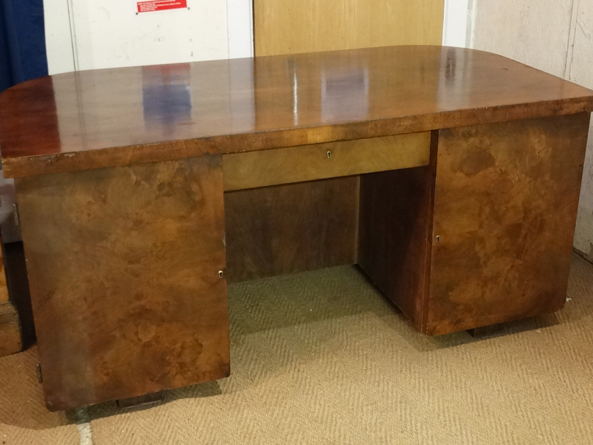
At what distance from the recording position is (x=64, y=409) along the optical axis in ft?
5.07

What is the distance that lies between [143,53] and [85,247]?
47.1 inches

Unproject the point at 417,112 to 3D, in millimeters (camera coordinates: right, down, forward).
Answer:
(265, -240, 1522)

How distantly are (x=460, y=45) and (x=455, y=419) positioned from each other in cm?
171

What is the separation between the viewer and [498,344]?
1845 millimetres

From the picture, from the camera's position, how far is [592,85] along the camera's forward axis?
7.07ft

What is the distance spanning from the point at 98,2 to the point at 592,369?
6.08 feet

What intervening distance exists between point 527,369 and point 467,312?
202mm

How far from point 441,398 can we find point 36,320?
36.3 inches

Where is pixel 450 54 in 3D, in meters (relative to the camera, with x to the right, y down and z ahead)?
(0.47, -0.51, 2.11)

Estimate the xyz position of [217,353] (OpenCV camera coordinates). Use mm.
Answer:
(-179, 295, 1576)

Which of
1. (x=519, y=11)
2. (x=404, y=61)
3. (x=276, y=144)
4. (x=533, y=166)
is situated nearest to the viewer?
(x=276, y=144)

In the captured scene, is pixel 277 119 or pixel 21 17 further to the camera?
pixel 21 17

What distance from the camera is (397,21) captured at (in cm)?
269

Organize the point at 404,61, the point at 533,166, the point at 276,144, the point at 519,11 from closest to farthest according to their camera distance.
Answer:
the point at 276,144 → the point at 533,166 → the point at 404,61 → the point at 519,11

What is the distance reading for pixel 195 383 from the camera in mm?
1587

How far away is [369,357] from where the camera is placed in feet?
5.87

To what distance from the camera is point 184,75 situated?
1882 millimetres

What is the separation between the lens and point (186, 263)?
1479 millimetres

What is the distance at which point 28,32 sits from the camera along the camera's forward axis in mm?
2170

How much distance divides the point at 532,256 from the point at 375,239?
463 mm

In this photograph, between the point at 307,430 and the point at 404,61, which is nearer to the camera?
the point at 307,430
